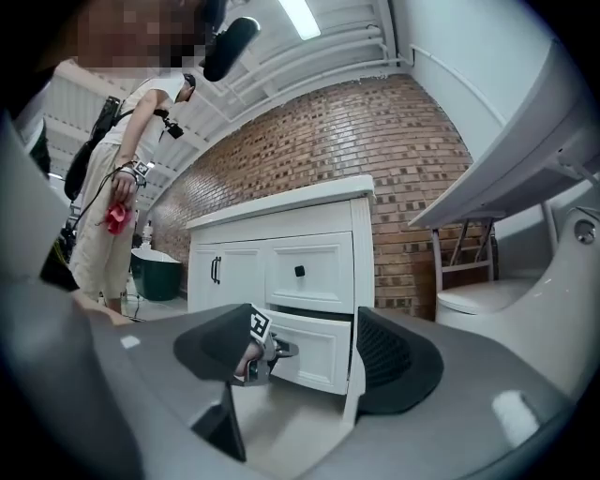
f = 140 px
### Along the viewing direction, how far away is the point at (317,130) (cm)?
110.5 centimeters.

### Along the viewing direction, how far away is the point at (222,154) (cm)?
188.8 centimeters.

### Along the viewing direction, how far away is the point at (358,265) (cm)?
34.1 centimeters.

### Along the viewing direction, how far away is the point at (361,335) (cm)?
8.2 centimeters.

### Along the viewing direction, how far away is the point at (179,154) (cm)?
278.4 centimeters.

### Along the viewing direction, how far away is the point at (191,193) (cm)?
217.8 centimeters.

